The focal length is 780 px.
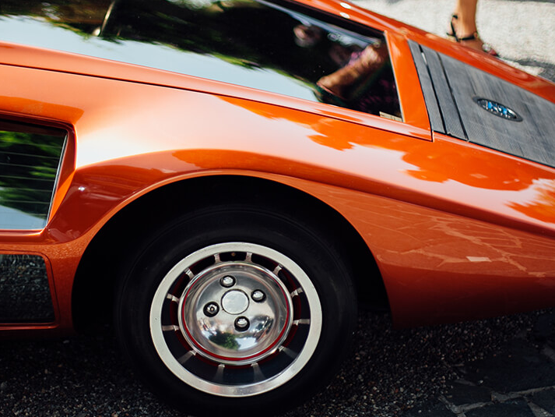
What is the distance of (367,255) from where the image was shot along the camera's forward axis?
2.03m

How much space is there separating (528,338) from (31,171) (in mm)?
1548

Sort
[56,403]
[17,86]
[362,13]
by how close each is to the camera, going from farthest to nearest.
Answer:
[362,13] > [56,403] > [17,86]

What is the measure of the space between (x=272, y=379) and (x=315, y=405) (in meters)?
0.21

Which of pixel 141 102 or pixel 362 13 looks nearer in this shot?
pixel 141 102

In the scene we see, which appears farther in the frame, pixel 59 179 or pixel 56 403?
pixel 56 403

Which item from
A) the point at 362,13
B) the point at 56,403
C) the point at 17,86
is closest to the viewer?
the point at 17,86

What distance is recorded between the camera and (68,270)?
6.06ft

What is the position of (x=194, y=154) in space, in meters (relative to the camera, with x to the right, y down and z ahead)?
(-0.19, -0.12, 1.79)

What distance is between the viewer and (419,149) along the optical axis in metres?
1.95

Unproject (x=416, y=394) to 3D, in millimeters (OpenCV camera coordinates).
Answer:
(382, 511, 2197)

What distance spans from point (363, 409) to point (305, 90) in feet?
2.85

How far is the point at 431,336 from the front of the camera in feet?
7.96

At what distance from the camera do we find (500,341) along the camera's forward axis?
2.41 metres

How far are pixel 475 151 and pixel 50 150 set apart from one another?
1061mm

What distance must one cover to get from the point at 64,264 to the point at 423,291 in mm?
872

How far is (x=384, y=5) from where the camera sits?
16.6 feet

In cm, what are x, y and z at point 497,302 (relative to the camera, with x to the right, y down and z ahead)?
(55, 24, 199)

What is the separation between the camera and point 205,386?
1.97 metres

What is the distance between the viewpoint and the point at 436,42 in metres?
2.67

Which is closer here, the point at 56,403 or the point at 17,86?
the point at 17,86

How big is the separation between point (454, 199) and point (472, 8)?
8.06 feet

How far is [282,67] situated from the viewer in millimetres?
2117
